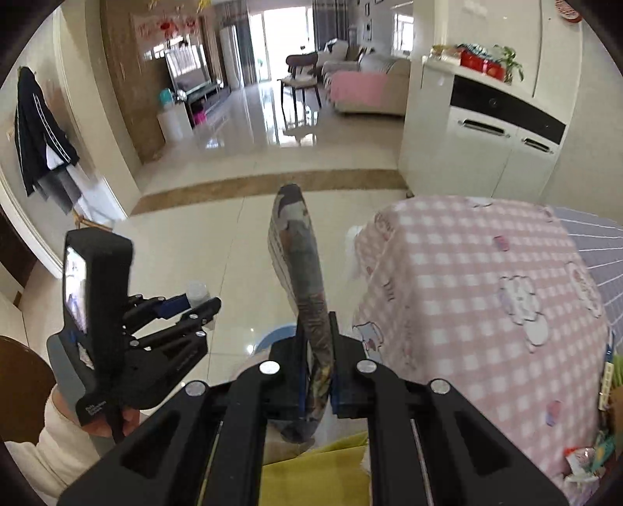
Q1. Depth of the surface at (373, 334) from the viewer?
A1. Somewhere near 31.4 cm.

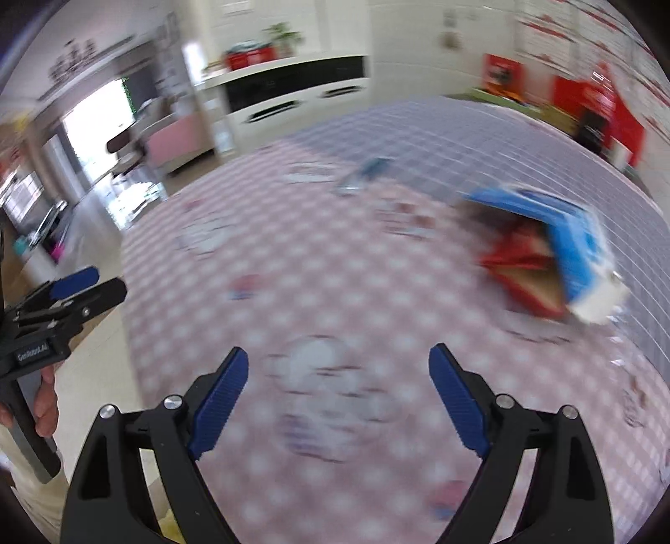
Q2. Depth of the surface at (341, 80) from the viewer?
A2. Somewhere near 108.3 cm.

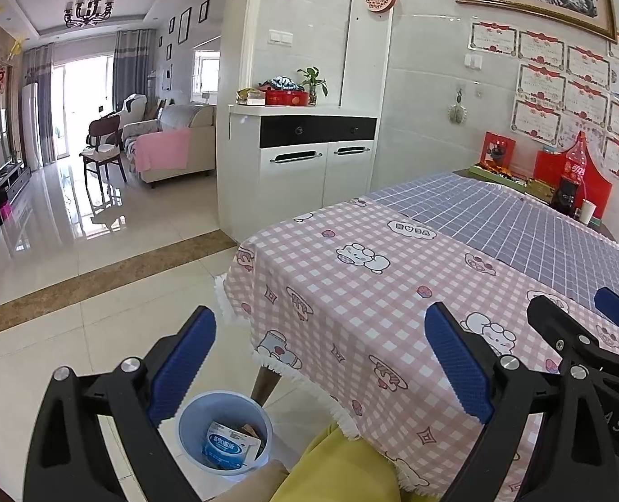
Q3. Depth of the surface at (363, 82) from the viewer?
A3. Somewhere near 158.3 cm.

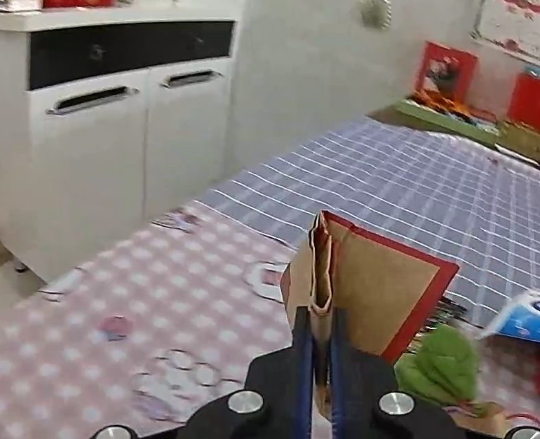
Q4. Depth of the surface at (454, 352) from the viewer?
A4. Somewhere near 28.5 cm.

